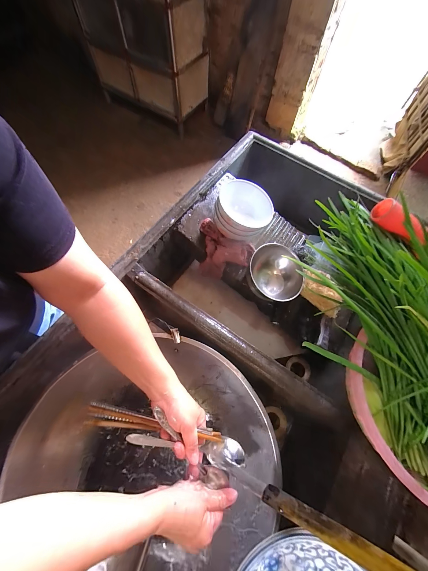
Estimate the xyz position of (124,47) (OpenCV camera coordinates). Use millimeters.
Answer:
(-626, -1668, 1558)

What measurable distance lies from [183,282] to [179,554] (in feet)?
1.643

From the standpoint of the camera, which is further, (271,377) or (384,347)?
(271,377)

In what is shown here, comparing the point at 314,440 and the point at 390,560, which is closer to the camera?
the point at 390,560

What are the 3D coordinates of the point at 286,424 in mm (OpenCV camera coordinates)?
(154, 295, 471)

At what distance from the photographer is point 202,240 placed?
47.7 cm

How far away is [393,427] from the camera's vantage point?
0.312m

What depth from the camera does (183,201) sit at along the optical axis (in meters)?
0.489

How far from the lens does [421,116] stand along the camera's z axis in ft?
5.733

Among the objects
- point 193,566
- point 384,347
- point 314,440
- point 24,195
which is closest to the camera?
point 24,195

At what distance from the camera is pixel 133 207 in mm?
1375

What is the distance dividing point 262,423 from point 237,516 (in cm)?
15.9

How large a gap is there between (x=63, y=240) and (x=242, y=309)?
1.357ft

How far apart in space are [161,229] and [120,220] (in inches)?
43.73

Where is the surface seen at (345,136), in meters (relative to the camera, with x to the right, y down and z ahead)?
(1.277, -1.452, 2.164)

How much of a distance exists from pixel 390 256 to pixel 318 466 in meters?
0.486

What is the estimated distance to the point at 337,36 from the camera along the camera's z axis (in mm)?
1677

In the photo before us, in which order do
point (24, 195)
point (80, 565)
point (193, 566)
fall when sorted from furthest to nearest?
point (193, 566)
point (80, 565)
point (24, 195)

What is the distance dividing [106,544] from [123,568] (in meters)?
0.194

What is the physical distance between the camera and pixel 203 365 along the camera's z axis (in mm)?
420

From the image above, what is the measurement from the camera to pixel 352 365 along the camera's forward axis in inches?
11.61

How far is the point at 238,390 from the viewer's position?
0.400 m

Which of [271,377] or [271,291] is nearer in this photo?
[271,377]
